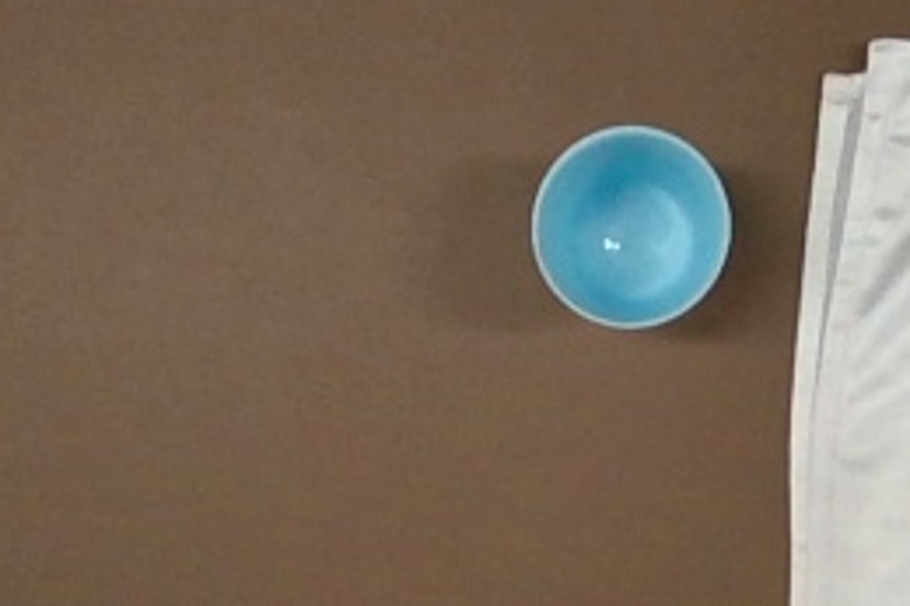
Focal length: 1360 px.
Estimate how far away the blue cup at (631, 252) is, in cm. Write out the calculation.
Real size ≈ 8.5 cm
Opposite edges: (631, 127), (631, 327)
Size in the image = 327 - 127 = 200 px
Distance from the camera = focal length × real size / size in the image = 1360 × 8.5 / 200 = 57.8 cm
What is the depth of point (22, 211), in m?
0.618
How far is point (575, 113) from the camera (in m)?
0.601
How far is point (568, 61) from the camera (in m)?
0.599
